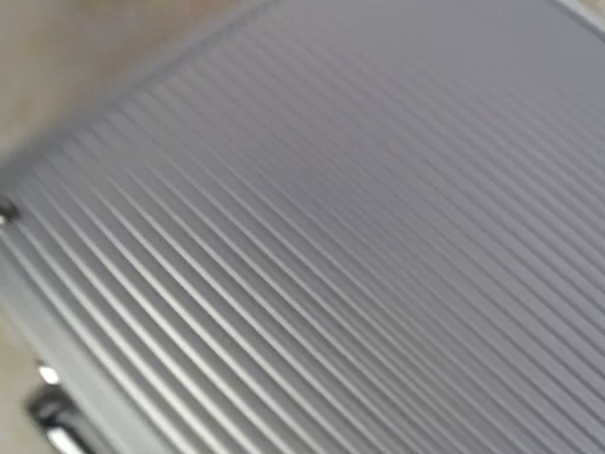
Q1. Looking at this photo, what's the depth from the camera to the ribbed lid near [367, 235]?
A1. ~0.143 m

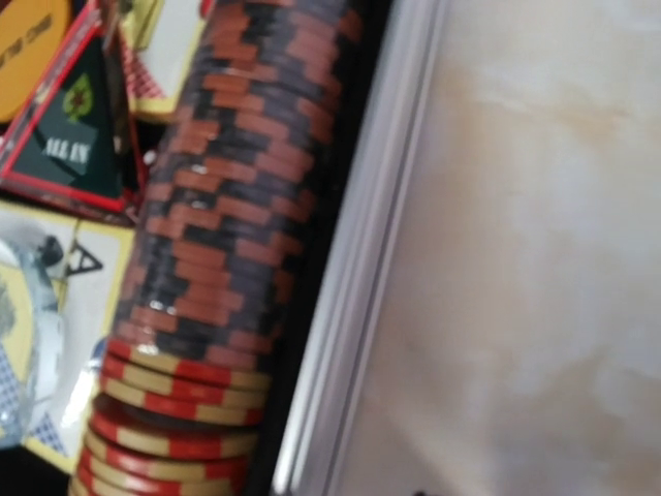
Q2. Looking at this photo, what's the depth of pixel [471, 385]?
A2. ~0.135 m

